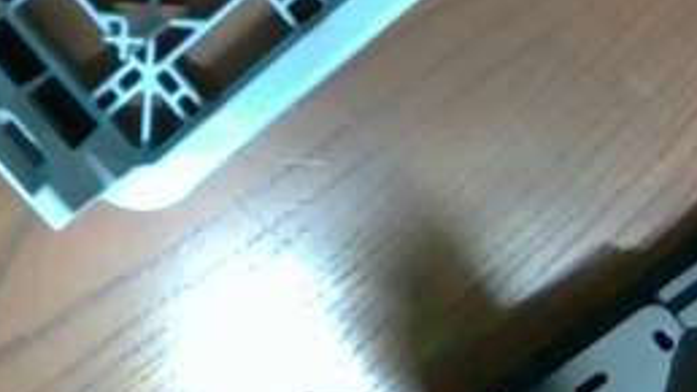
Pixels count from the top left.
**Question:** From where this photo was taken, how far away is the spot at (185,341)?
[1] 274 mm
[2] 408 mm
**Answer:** [2] 408 mm

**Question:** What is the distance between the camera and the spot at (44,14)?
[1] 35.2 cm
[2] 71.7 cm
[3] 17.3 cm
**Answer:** [1] 35.2 cm

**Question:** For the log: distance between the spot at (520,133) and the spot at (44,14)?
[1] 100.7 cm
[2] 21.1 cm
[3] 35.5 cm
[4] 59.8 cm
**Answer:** [2] 21.1 cm

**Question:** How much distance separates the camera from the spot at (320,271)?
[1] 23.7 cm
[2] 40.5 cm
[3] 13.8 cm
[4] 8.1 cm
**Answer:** [2] 40.5 cm

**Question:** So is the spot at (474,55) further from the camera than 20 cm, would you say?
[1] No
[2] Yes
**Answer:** [2] Yes

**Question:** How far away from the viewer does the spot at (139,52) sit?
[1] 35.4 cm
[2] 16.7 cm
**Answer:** [1] 35.4 cm

